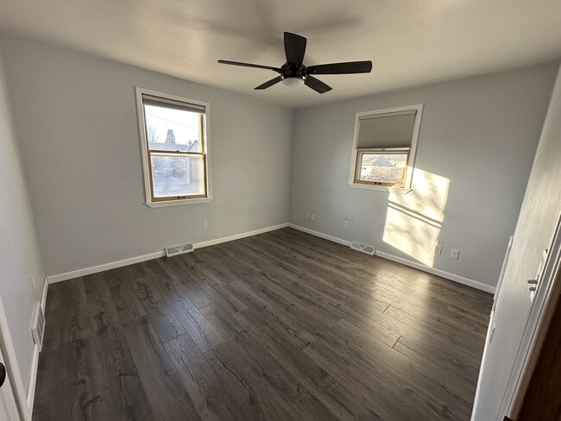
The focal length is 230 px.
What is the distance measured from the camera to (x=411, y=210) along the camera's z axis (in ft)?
10.7

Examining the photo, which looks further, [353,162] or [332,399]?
[353,162]

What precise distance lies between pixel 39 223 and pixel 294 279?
9.47 feet

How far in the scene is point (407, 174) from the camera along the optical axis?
326 centimetres

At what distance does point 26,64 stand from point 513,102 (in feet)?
16.2

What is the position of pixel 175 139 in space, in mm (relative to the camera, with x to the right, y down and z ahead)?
(-1507, -1023, 3242)

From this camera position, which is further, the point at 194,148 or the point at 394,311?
the point at 194,148

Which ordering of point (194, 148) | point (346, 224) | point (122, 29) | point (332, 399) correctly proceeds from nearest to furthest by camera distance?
point (332, 399)
point (122, 29)
point (194, 148)
point (346, 224)

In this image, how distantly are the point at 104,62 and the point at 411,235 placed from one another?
4.46 metres

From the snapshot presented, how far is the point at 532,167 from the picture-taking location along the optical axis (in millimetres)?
2148

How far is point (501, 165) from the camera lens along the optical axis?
100.0 inches

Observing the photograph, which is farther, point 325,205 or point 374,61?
point 325,205

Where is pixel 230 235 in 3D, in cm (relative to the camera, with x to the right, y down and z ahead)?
(-91, 45, 416)

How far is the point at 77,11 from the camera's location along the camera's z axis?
1736 millimetres

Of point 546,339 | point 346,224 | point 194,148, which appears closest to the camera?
point 546,339

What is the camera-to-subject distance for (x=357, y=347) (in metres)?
1.83

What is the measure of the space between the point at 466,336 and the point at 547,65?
2730mm

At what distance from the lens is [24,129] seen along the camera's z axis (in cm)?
222

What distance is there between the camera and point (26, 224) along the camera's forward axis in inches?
79.8

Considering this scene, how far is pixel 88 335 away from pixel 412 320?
2865mm

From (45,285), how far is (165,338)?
1.67m

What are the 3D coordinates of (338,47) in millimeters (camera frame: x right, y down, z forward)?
(551, -1540, 2135)

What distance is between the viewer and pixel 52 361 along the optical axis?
1604 millimetres
